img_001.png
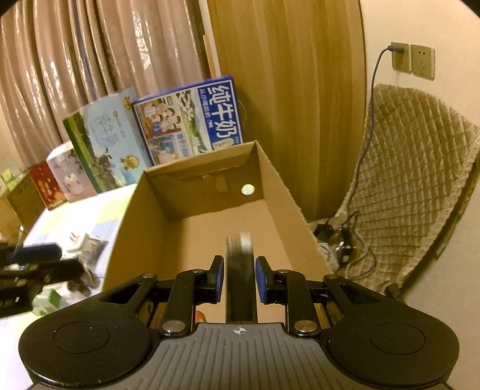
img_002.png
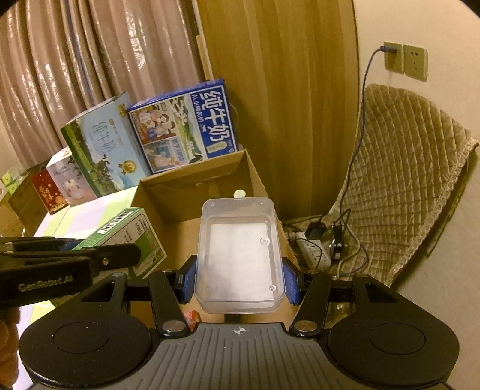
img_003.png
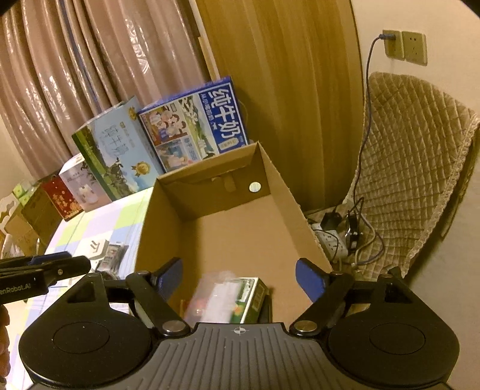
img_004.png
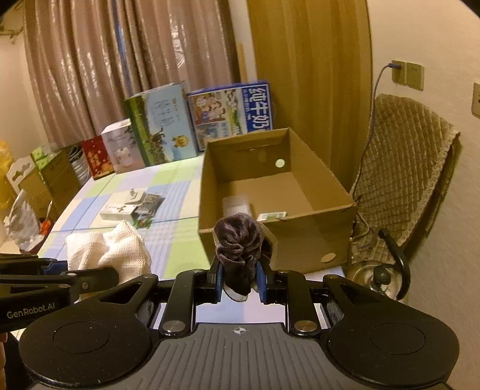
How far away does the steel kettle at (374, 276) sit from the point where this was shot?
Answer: It's about 42.5 cm away.
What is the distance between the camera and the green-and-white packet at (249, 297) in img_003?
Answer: Roughly 28.3 cm.
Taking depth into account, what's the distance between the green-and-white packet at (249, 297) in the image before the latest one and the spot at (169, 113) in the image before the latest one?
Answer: I get 51.0 cm.
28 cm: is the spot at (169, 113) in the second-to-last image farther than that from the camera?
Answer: Yes
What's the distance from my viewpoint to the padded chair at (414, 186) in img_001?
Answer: It's about 45.3 cm away.
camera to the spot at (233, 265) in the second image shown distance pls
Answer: That's 12.6 cm.
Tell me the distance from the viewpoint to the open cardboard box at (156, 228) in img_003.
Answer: The open cardboard box at (156, 228) in img_003 sits about 35.2 cm away.
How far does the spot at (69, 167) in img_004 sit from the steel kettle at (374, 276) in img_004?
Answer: Best guess: 181.0 cm.
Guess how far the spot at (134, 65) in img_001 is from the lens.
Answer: I'd say 111.6 cm.
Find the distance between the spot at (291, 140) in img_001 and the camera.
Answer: The spot at (291, 140) in img_001 sits about 72.6 cm away.
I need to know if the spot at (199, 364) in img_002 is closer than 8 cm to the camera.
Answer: Yes
